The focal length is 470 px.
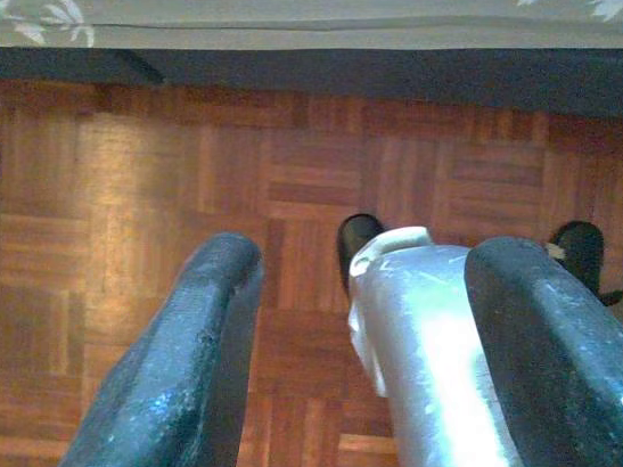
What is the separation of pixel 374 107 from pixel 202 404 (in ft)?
2.017

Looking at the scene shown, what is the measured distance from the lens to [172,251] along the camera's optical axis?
671 millimetres

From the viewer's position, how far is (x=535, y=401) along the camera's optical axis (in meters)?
0.070

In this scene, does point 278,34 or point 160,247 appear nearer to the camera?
point 278,34

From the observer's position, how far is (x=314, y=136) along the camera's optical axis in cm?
64.3

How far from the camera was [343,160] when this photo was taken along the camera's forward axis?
0.644m

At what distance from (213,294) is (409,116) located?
604mm

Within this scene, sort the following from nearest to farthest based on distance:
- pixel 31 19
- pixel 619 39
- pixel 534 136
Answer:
1. pixel 619 39
2. pixel 31 19
3. pixel 534 136

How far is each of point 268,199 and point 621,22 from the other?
0.453 meters

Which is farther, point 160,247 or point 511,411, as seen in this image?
point 160,247

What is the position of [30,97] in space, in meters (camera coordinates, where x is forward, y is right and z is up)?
(0.666, -0.399, 0.193)

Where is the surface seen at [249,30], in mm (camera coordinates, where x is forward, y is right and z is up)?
(365, -49, 161)

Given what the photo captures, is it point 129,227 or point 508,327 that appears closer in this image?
point 508,327

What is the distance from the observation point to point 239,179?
2.146 ft

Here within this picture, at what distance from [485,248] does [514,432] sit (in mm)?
36

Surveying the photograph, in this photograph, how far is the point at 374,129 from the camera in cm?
63.6

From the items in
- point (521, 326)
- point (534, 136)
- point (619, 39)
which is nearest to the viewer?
point (521, 326)

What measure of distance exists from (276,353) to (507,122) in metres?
0.466

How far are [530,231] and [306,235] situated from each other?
0.317 meters

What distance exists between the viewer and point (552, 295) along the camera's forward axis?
6.9cm

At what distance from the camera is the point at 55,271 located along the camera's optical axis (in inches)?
26.93

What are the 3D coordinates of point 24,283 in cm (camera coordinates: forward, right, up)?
(69.0, -42.2, -7.3)

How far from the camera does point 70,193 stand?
2.210 ft
